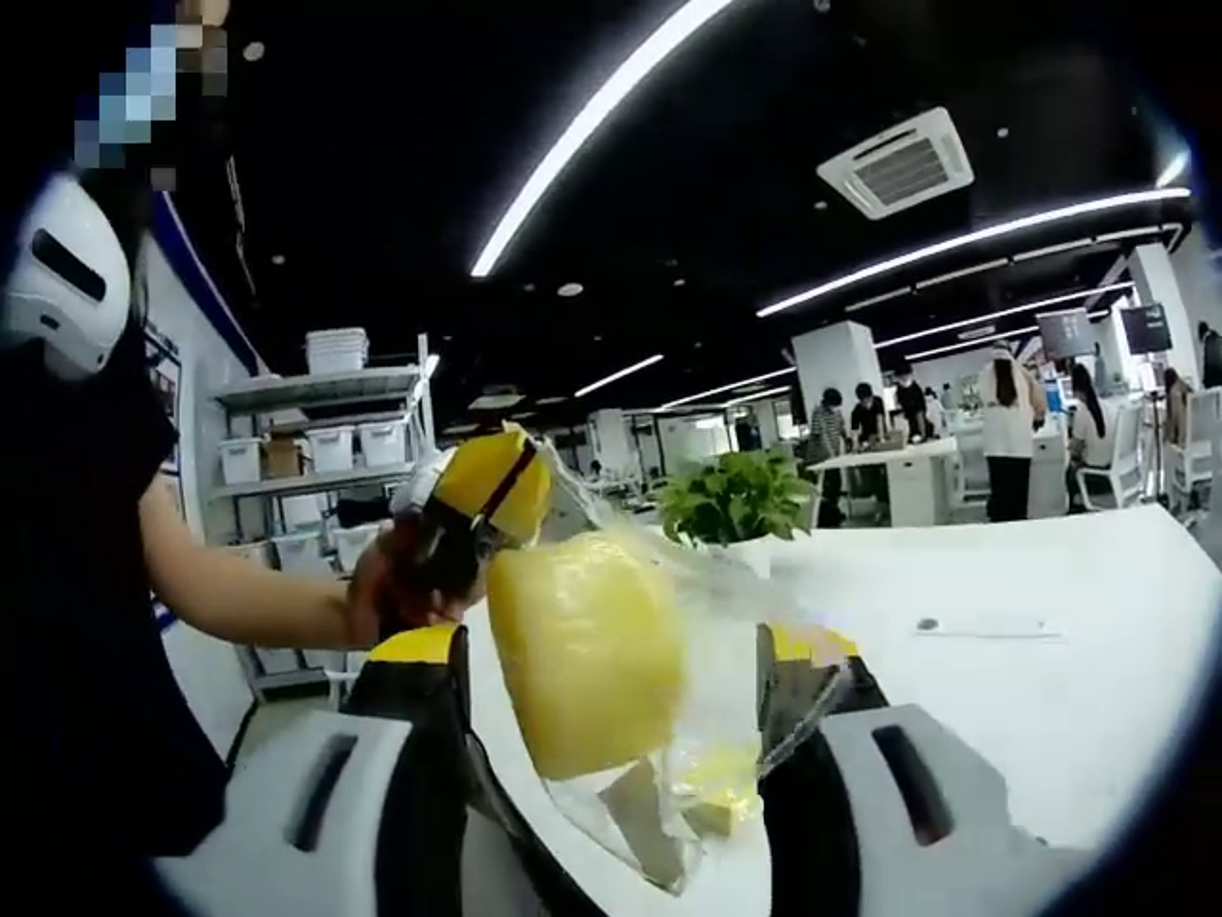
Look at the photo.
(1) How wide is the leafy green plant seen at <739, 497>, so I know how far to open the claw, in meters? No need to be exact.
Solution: 0.19 m
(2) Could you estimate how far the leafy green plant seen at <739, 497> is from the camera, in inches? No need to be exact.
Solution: 31 in
